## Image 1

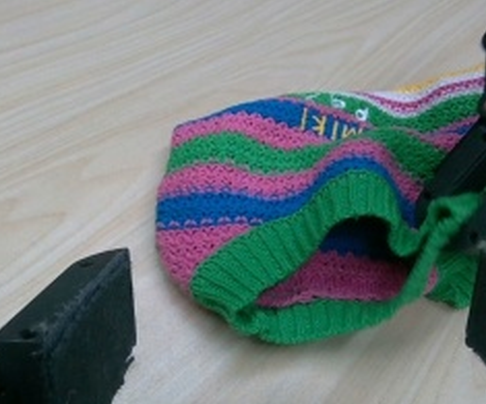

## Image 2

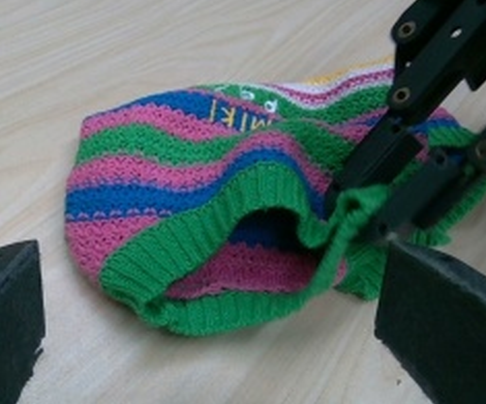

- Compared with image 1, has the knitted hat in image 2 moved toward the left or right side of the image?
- Left.
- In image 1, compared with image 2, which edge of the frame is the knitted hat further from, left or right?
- Left.
